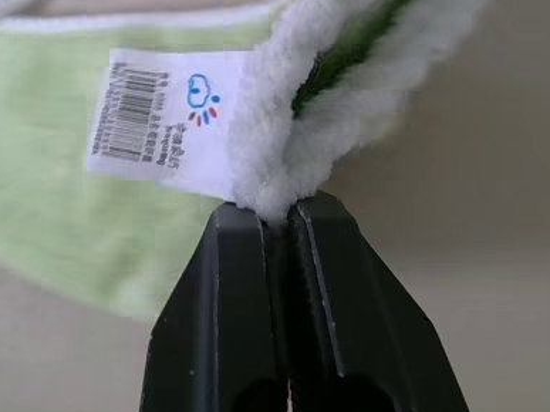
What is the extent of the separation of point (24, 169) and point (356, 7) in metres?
0.196

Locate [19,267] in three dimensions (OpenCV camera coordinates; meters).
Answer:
(-0.113, 0.028, 0.241)

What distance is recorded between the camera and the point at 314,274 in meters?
0.072

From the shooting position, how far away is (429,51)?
0.094 meters

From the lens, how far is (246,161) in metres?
0.085

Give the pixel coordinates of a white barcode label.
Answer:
(159, 117)

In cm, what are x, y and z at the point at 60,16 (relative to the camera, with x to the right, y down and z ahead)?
(-10.1, -9.0, 25.0)

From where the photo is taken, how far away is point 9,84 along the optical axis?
10.05 inches

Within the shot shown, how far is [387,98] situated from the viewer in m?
0.093

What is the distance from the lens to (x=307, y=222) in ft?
0.259

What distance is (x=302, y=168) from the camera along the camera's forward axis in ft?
0.284

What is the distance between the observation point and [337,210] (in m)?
0.082
